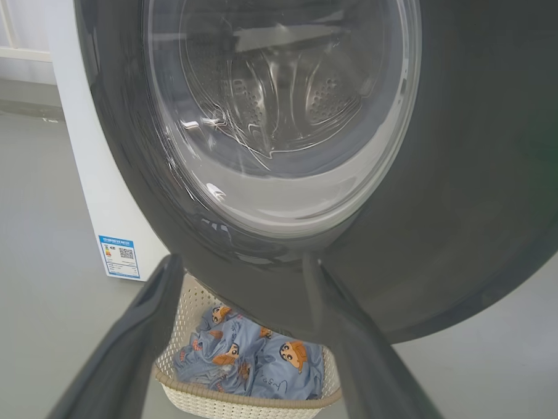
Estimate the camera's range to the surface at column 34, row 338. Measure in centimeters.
50.2 cm
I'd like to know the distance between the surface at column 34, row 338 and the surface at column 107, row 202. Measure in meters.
0.289 m
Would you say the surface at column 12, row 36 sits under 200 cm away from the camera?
yep
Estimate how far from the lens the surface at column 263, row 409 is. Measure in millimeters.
385 mm
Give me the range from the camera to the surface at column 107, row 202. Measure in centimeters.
50.9 cm
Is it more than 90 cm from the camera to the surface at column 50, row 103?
yep
